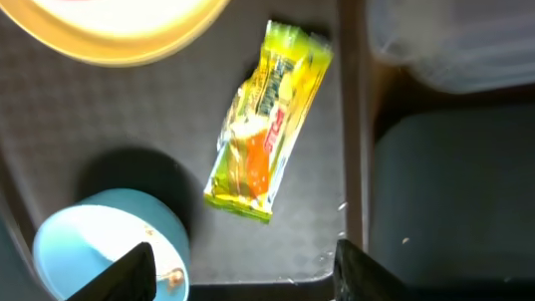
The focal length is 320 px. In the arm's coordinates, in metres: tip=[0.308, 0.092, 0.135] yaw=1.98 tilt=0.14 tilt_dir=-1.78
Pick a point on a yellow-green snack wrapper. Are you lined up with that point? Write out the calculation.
Yellow-green snack wrapper: at (266, 148)
Spot straight below the gripper: (262, 136)
Gap right in the image ≈ 0.003 m
Gap up in the image ≈ -0.009 m
Image right, in the arm's axes = (cos(yaw), sin(yaw)) = (cos(1.98), sin(1.98)) = (-0.398, 0.917)
Image up, in the arm's axes = (-sin(yaw), cos(yaw)) = (-0.917, -0.398)
Move = gap right × image right + gap up × image up = 0.003 × (-0.398, 0.917) + (-0.009) × (-0.917, -0.398) = (0.007, 0.006) m
New position = tip + move = (0.308, 0.092) + (0.007, 0.006) = (0.315, 0.098) m
Distance to move = √(0.007² + 0.006²) = 0.009 m
Lined up (within 0.02 m)? 0.009 < 0.02, so yes
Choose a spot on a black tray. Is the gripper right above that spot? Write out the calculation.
Black tray: at (466, 201)
Spot straight below the gripper: (262, 136)
Gap right in the image ≈ 0.146 m
Gap up in the image ≈ -0.046 m
Image right, in the arm's axes = (cos(yaw), sin(yaw)) = (cos(1.98), sin(1.98)) = (-0.398, 0.917)
Image up, in the arm's axes = (-sin(yaw), cos(yaw)) = (-0.917, -0.398)
Move = gap right × image right + gap up × image up = 0.146 × (-0.398, 0.917) + (-0.046) × (-0.917, -0.398) = (-0.016, 0.152) m
New position = tip + move = (0.308, 0.092) + (-0.016, 0.152) = (0.292, 0.244) m
Distance to move = √((-0.016)² + 0.152²) = 0.153 m
Lined up (within 0.02 m)? 0.153 ≥ 0.02, so no
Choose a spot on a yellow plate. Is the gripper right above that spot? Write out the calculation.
Yellow plate: at (113, 22)
Spot straight below the gripper: (262, 136)
Gap right in the image ≈ -0.099 m
Gap up in the image ≈ 0.073 m
Image right, in the arm's axes = (cos(yaw), sin(yaw)) = (cos(1.98), sin(1.98)) = (-0.398, 0.917)
Image up, in the arm's axes = (-sin(yaw), cos(yaw)) = (-0.917, -0.398)
Move = gap right × image right + gap up × image up = -0.099 × (-0.398, 0.917) + 0.073 × (-0.917, -0.398) = (-0.028, -0.120) m
New position = tip + move = (0.308, 0.092) + (-0.028, -0.120) = (0.280, -0.028) m
Distance to move = √((-0.028)² + (-0.120)²) = 0.123 m
Lined up (within 0.02 m)? 0.123 ≥ 0.02, so no
